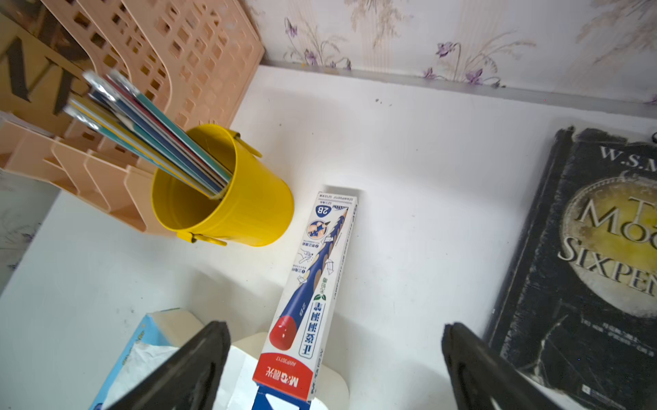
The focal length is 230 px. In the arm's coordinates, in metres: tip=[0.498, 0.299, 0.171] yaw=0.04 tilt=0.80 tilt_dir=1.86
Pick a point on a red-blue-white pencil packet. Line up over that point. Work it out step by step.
Red-blue-white pencil packet: pixel (312, 283)
Spot straight below the gripper: (370, 303)
Gap right in the image ~ -0.048 m
Gap up in the image ~ 0.018 m
Image right, in the arm's axes = (cos(yaw), sin(yaw)) = (cos(0.04), sin(0.04)) = (0.999, 0.040)
Image up, in the arm's axes = (-sin(yaw), cos(yaw)) = (-0.040, 0.999)
Move = gap right * image right + gap up * image up = -0.048 * (0.999, 0.040) + 0.018 * (-0.040, 0.999) = (-0.049, 0.016) m
Target = tip + move = (0.498, 0.299) + (-0.049, 0.016) = (0.449, 0.315) m
Length of the move = sqrt((-0.049)**2 + 0.016**2) = 0.052 m
Lined up already (within 0.02 m)? 0.052 >= 0.02, so no
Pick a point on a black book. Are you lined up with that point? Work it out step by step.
Black book: pixel (586, 265)
Spot straight below the gripper: (370, 303)
Gap right in the image ~ 0.184 m
Gap up in the image ~ 0.033 m
Image right, in the arm's axes = (cos(yaw), sin(yaw)) = (cos(0.04), sin(0.04)) = (0.999, 0.040)
Image up, in the arm's axes = (-sin(yaw), cos(yaw)) = (-0.040, 0.999)
Move = gap right * image right + gap up * image up = 0.184 * (0.999, 0.040) + 0.033 * (-0.040, 0.999) = (0.182, 0.040) m
Target = tip + move = (0.498, 0.299) + (0.182, 0.040) = (0.680, 0.339) m
Length of the move = sqrt(0.182**2 + 0.040**2) = 0.186 m
Lined up (within 0.02 m)? 0.186 >= 0.02, so no
